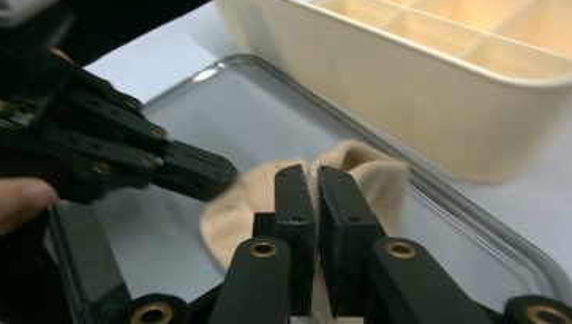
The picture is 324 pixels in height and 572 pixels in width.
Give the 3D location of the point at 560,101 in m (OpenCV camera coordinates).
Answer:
(0.110, -0.024, 0.139)

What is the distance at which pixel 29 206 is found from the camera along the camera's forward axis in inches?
5.62

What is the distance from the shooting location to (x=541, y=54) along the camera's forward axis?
180 millimetres

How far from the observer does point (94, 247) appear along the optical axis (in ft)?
0.696

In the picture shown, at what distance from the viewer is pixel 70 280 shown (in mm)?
197

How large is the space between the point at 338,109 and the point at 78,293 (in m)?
0.200

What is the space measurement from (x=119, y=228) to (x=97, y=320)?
0.058 m

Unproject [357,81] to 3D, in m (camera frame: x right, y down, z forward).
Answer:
(0.044, -0.049, 0.211)

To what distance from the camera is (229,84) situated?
0.296 metres

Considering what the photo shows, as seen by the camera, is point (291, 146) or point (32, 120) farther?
point (291, 146)

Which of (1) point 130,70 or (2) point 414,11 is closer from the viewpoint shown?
(2) point 414,11

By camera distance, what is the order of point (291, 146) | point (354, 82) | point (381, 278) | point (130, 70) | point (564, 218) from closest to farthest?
point (381, 278)
point (564, 218)
point (354, 82)
point (291, 146)
point (130, 70)

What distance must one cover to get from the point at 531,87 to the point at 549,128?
3.8 centimetres

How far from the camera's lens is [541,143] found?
16.8cm

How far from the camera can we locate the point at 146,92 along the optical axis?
31.3cm

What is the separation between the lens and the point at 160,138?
17.9cm

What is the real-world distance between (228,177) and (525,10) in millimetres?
207
